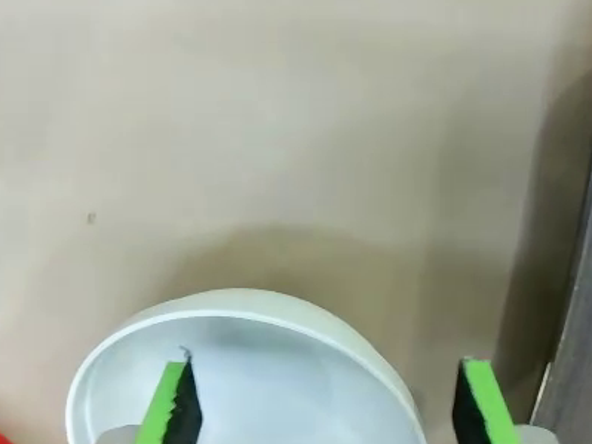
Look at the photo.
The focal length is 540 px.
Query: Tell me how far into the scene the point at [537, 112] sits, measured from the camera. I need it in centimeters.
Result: Roughly 15.6 centimeters.
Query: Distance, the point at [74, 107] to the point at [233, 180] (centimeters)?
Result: It's about 6.2 centimeters.
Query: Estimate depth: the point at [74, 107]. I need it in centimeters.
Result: Approximately 17.2 centimeters.
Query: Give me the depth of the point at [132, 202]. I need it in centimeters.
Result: Its depth is about 18.0 centimeters.
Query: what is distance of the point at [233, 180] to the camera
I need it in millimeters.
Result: The point at [233, 180] sits about 174 millimeters away.
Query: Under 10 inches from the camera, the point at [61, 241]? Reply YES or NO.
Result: YES
